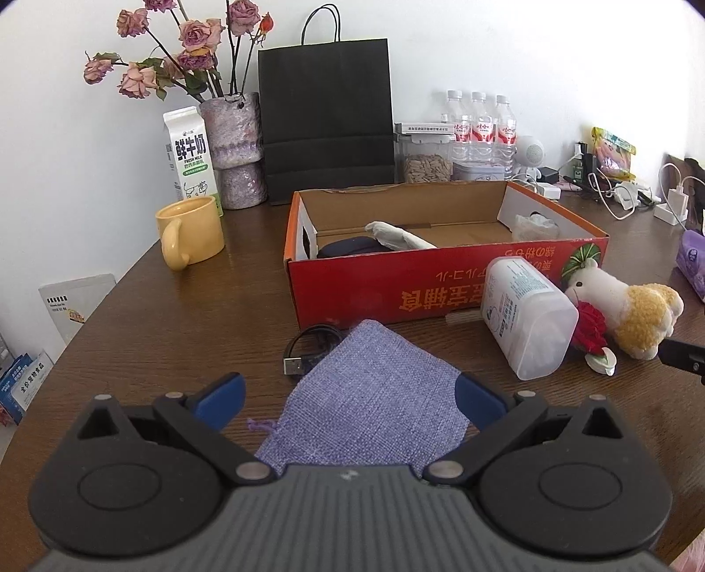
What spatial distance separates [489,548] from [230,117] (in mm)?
672

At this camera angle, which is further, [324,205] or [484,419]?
[324,205]

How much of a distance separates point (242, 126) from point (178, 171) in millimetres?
150

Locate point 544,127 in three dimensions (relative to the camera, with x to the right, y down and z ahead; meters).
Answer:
(0.511, -0.438, 0.676)

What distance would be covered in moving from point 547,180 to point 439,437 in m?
0.788

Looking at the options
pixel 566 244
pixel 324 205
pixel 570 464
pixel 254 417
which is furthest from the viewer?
pixel 324 205

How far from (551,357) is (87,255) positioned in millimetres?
1111

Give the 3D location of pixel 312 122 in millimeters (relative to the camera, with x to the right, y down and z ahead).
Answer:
(-72, -329, 570)

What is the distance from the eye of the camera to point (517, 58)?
22.85 inches

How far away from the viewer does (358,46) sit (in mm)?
494

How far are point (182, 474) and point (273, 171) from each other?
63.7cm

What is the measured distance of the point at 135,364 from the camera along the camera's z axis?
25.9 cm

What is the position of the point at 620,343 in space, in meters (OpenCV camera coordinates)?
(0.237, 0.044, 0.215)

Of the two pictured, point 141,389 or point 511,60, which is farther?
point 511,60

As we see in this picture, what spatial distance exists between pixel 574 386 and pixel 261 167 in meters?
0.650

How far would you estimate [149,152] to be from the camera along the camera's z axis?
2.124 feet

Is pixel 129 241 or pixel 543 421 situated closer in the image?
pixel 543 421

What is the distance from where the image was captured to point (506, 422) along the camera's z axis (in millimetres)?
75

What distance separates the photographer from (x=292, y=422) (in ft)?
0.519

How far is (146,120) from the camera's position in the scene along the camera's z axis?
1.983ft

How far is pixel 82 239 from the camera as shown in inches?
28.94

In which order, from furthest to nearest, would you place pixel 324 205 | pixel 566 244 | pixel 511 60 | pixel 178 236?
1. pixel 511 60
2. pixel 324 205
3. pixel 178 236
4. pixel 566 244

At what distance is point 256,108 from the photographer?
56.1 centimetres
